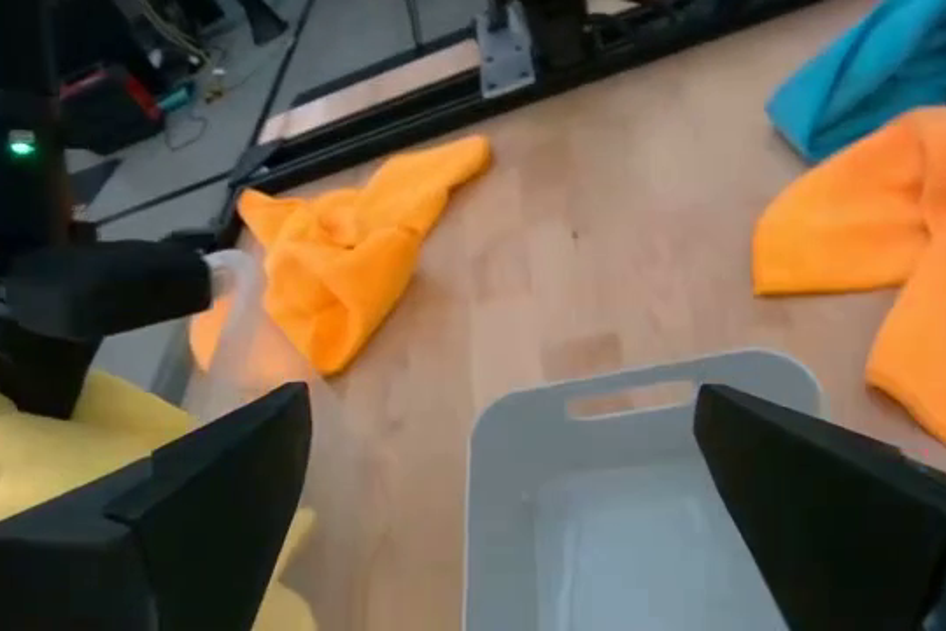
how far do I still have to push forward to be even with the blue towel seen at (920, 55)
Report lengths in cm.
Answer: 27.2 centimetres.
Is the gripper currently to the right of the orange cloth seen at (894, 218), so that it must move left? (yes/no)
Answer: No.
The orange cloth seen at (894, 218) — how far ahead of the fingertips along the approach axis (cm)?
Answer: 21.5 centimetres.
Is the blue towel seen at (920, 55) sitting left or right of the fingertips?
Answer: Right.
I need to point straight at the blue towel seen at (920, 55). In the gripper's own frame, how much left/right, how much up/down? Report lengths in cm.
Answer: Right by 26.5 centimetres, up by 9.0 centimetres.
